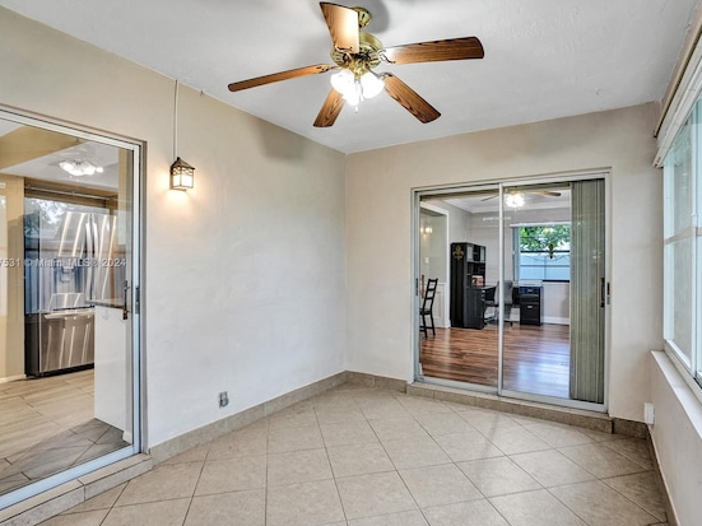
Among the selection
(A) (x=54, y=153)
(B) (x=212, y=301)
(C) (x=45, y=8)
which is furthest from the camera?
(B) (x=212, y=301)

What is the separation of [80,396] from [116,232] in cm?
117

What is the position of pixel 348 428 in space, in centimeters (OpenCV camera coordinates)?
(-1, 142, 325)

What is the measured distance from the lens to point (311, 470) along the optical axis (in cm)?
258

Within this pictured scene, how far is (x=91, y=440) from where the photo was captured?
264 cm

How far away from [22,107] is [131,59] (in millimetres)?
715

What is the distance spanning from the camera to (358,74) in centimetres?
203

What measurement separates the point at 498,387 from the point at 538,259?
190cm

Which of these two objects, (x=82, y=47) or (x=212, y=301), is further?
(x=212, y=301)

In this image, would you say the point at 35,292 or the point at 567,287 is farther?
the point at 567,287

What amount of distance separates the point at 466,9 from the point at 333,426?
10.3 ft

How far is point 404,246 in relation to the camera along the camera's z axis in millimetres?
4181

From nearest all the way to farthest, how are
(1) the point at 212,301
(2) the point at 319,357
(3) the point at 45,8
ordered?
(3) the point at 45,8 < (1) the point at 212,301 < (2) the point at 319,357

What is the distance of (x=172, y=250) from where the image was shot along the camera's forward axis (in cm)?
284

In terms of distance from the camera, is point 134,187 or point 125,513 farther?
point 134,187

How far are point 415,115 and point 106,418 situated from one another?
2.96 meters

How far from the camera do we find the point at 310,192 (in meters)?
4.09

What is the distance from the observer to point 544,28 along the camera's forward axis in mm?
2079

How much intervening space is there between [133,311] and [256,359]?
1.17 m

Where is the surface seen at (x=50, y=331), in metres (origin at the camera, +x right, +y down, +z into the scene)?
(-1.99, 0.46, 2.64)

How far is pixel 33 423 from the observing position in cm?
258

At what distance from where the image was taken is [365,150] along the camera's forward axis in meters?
4.43

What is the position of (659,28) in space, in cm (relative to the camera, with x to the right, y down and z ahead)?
(171, -130, 202)
